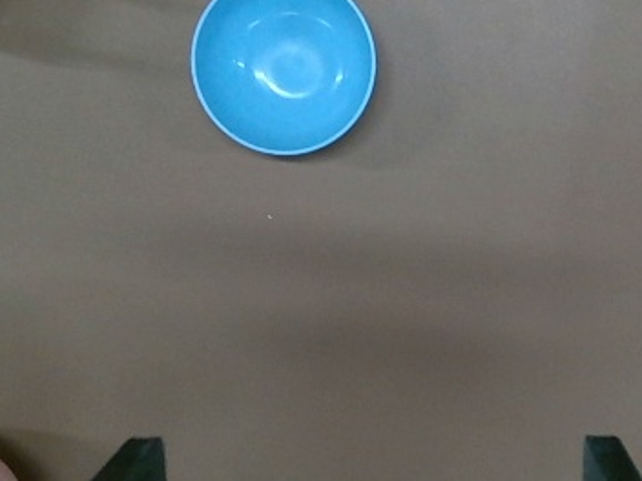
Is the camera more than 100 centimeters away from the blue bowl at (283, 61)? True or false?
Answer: False.
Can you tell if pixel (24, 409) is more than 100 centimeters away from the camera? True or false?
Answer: False.
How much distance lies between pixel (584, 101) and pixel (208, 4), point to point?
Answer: 30.6 centimeters.
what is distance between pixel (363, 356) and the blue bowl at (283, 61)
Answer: 25.0 centimeters.
